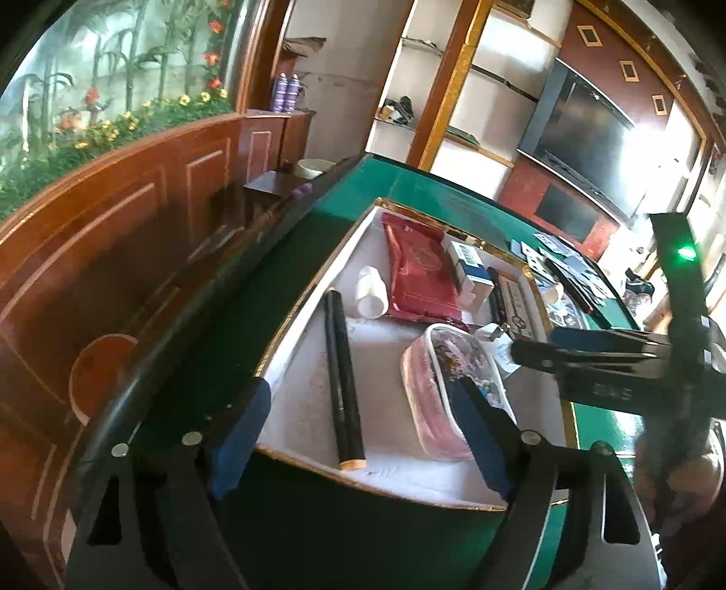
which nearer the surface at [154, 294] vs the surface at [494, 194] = surface at [154, 294]
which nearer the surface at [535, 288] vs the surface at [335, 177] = surface at [535, 288]
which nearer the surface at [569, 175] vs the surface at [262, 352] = surface at [262, 352]
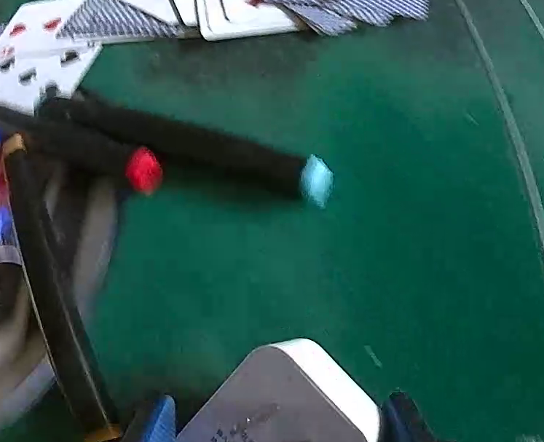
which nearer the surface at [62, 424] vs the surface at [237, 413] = surface at [237, 413]
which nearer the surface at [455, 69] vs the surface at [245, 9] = surface at [455, 69]
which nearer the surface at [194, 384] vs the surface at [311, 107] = surface at [194, 384]
